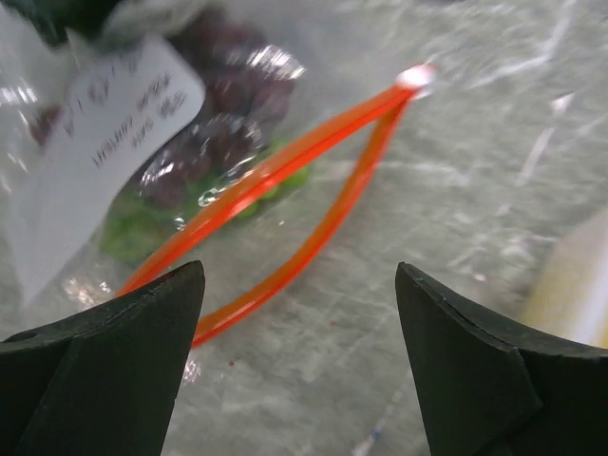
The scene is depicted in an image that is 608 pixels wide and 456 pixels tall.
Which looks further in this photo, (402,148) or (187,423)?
(402,148)

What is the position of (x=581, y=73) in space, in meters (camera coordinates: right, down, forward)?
(0.223, -0.126, 0.305)

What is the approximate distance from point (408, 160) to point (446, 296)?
18.2 centimetres

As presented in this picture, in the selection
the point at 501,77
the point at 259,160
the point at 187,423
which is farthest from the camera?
the point at 501,77

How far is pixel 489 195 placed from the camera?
273mm

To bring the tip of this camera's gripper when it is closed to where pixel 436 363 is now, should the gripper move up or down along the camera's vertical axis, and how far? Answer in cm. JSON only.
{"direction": "down", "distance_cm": 1.8}

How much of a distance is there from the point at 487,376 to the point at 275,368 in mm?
181

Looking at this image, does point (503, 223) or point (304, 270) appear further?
point (503, 223)

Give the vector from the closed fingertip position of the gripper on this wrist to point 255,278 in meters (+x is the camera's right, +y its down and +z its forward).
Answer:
(-0.031, 0.016, 0.091)

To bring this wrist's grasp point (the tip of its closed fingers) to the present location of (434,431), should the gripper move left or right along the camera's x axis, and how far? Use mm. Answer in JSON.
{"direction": "right", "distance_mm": 39}

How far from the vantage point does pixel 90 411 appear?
0.244 ft

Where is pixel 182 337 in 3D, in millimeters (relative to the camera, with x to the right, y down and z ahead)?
(-43, 38, 125)

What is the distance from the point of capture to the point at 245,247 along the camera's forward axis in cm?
24.4

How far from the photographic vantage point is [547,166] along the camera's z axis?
0.283 meters

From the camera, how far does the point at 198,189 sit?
24.7cm

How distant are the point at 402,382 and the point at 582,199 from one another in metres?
0.196

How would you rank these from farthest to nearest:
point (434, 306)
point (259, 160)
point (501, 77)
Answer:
point (501, 77)
point (259, 160)
point (434, 306)

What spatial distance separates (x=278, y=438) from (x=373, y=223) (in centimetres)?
14.8

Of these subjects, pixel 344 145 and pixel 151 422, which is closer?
pixel 151 422

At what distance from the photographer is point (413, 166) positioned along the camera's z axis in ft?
0.884

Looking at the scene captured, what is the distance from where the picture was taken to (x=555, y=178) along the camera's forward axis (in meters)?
0.282

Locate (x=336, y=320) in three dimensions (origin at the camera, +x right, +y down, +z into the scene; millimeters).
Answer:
(16, 61, 242)

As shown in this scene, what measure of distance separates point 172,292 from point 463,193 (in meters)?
0.222

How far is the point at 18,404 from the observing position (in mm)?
57

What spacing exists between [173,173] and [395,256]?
0.521ft

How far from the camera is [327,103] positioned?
0.888ft

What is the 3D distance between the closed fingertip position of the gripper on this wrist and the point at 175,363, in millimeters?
55
